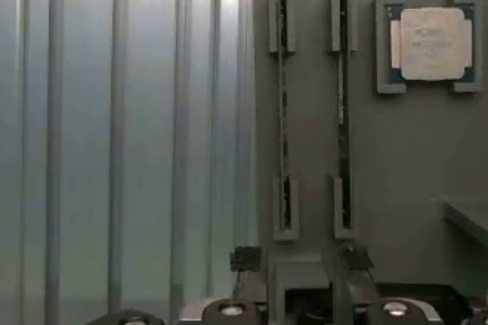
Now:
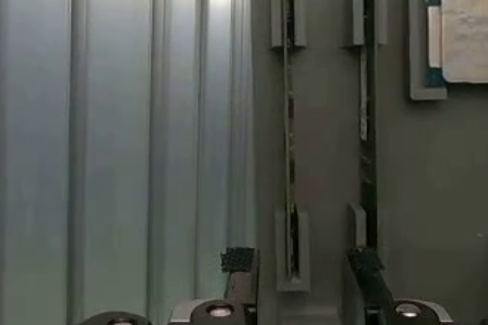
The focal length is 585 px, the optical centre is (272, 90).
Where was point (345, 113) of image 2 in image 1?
[327, 103]
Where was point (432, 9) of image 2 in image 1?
[394, 23]
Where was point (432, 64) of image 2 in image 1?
[394, 65]
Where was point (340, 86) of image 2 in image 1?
[323, 82]
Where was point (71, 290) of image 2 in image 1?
[112, 243]
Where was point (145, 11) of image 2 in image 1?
[170, 23]
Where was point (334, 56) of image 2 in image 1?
[318, 59]
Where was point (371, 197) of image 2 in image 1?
[346, 167]
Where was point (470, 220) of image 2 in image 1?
[425, 188]
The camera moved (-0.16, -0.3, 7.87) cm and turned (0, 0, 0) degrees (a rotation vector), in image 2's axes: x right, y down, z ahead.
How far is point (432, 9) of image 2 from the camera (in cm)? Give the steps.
Same point in image 1: (394, 23)
Lens distortion: small
With the camera's turn undone = (394, 23) rotated by (0, 0, 0) degrees = (394, 23)
Parallax in x = 394 - 432 = -38 px
Pixels from centre = 394 - 272 = 122 px
Depth = (focal length × move right - pixels from centre × move ahead) / parallax = (585 × (-0.16) - 122 × 7.87) / (-38) = (-93.6 - 960.14) / (-38) = -1053.74 / (-38) = 27.7 cm
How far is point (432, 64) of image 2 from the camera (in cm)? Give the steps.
Same point in image 1: (394, 65)
Lens distortion: small
With the camera's turn undone = (394, 65) rotated by (0, 0, 0) degrees = (394, 65)
Parallax in x = 394 - 432 = -38 px
Pixels from centre = 394 - 272 = 122 px
Depth = (focal length × move right - pixels from centre × move ahead) / parallax = (585 × (-0.16) - 122 × 7.87) / (-38) = (-93.6 - 960.14) / (-38) = -1053.74 / (-38) = 27.7 cm
